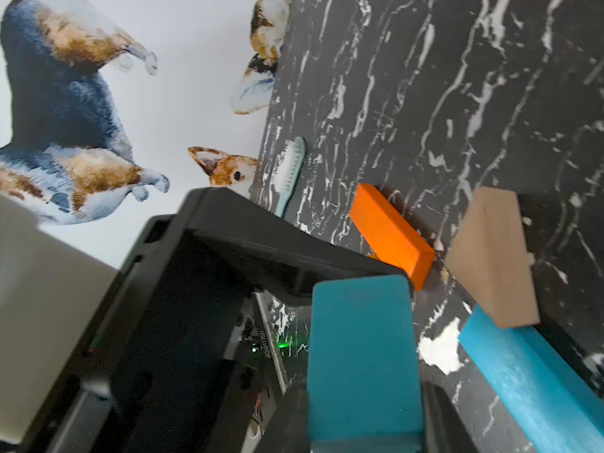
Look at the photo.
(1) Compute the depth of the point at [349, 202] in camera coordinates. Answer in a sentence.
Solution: By my estimate, the point at [349, 202] is 32.2 centimeters from the camera.
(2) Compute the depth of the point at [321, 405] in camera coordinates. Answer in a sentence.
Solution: By my estimate, the point at [321, 405] is 8.6 centimeters from the camera.
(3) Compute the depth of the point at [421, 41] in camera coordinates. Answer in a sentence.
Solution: By my estimate, the point at [421, 41] is 23.4 centimeters from the camera.
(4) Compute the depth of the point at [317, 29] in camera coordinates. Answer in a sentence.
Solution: By my estimate, the point at [317, 29] is 41.1 centimeters from the camera.
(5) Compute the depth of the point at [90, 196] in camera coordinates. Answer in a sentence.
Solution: By my estimate, the point at [90, 196] is 66.7 centimeters from the camera.
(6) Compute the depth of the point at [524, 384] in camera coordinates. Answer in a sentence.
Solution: By my estimate, the point at [524, 384] is 14.0 centimeters from the camera.
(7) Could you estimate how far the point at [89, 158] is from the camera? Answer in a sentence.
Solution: The photo places the point at [89, 158] at a depth of 63.5 centimeters.
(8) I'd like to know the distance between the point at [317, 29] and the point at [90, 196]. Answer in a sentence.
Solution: A straight line from the point at [317, 29] to the point at [90, 196] would be 46.7 centimeters long.
